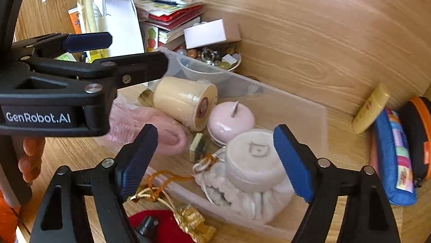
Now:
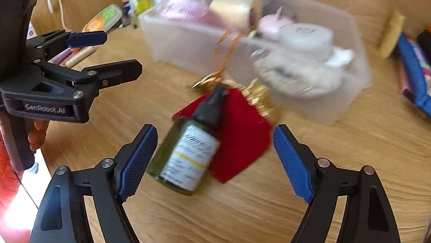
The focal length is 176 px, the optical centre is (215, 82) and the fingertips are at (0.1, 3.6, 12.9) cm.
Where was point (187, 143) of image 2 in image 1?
out of view
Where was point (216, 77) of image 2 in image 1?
[152, 194]
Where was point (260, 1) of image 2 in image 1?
[215, 87]
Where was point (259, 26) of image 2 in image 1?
[210, 119]
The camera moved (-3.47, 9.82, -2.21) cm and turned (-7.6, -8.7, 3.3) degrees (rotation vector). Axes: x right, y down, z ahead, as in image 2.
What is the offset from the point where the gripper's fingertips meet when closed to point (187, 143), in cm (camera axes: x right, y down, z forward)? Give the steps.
Same point in image 1: out of view, so can't triangulate
Estimated depth ≈ 11.2 cm
Right of the camera ≈ -1.9 cm
Down from the camera ≈ 4.1 cm
From the fingertips = (right, down, depth) - fingertips = (-1.9, 4.1, 11.2) - (0.1, 3.6, 12.9) = (-2.0, 0.5, -1.7) cm
Would the fingertips close on that exact spot? yes
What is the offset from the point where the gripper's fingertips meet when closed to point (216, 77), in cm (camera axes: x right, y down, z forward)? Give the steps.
Same point in image 1: (152, 194)
Lens distortion: too large to triangulate
Estimated depth ≈ 18.2 cm
Right of the camera = (x - centre x) · depth / focal length = (216 - 215) · 18.2 / 176 = 0.1 cm
Down from the camera = (y - centre y) · depth / focal length = (77 - 82) · 18.2 / 176 = -0.5 cm
From the fingertips = (right, down, depth) - fingertips = (0.1, -0.5, 18.2) - (0.1, 3.6, 12.9) = (0.0, -4.1, 5.3) cm
Would the fingertips close on that exact spot? no
